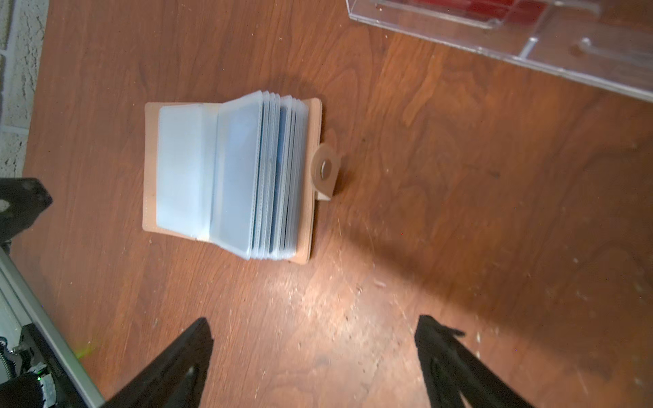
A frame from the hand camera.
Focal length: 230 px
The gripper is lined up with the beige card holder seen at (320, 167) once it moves 0 centimeters right and 5 centimeters up.
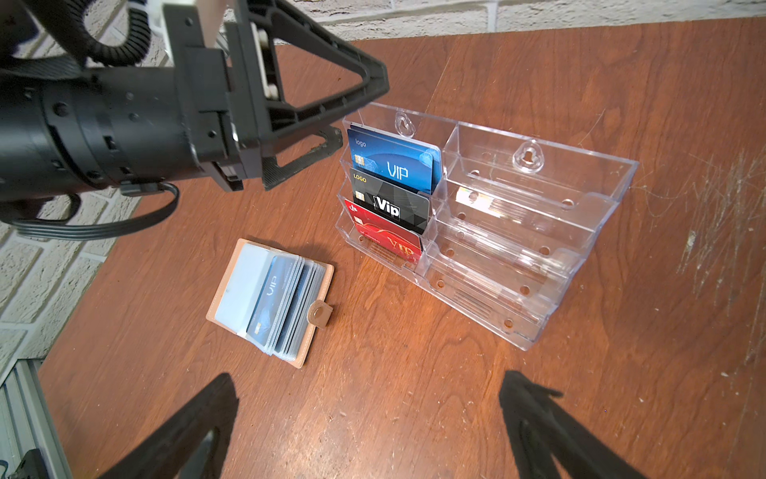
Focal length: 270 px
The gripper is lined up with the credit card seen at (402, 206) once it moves 3 centimeters right and 1 centimeter up.
